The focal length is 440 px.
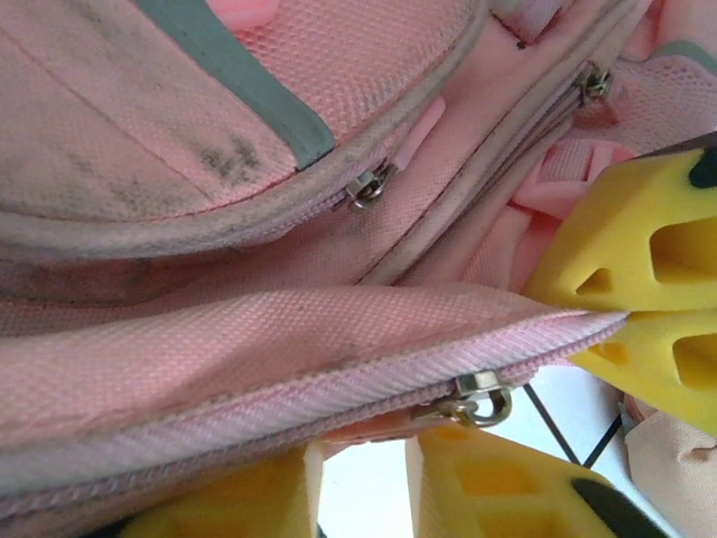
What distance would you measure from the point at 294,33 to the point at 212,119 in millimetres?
31

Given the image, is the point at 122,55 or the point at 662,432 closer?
the point at 122,55

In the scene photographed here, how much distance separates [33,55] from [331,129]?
48 millimetres

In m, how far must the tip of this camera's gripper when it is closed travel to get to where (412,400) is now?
0.035

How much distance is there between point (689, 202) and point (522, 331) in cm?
3.3

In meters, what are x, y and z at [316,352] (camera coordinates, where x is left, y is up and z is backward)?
(0.006, -0.011, -0.061)

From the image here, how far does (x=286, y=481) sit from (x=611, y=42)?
17.7 cm

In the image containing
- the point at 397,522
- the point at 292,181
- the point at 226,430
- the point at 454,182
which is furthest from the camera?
the point at 397,522

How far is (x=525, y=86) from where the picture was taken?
0.415 ft

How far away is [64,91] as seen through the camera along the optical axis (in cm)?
6.7

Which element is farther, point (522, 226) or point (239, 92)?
point (522, 226)

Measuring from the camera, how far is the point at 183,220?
0.219ft

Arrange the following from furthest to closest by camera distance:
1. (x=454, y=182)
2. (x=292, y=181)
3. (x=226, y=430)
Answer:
(x=454, y=182)
(x=292, y=181)
(x=226, y=430)

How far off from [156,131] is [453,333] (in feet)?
0.181

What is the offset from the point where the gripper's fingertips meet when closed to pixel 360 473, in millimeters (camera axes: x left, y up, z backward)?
(0, -33, -53)

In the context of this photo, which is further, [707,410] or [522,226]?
[522,226]

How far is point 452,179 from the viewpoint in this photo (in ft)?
0.357

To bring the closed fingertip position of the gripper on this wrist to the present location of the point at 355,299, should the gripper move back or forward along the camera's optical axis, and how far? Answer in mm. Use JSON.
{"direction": "back", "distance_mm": 26}

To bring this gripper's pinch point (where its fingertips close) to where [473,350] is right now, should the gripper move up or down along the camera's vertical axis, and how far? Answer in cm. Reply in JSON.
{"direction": "up", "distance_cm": 2.3}

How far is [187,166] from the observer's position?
6.9 cm

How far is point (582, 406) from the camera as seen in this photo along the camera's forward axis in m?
0.192

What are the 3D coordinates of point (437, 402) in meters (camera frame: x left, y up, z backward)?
(-0.012, -0.020, -0.067)

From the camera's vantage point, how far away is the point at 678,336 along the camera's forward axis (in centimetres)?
7.3

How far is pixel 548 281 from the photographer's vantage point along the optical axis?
0.082m

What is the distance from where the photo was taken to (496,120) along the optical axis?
0.118 meters

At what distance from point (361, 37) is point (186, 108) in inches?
1.72

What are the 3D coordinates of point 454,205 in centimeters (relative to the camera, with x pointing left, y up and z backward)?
(-2.4, 1.6, -10.7)
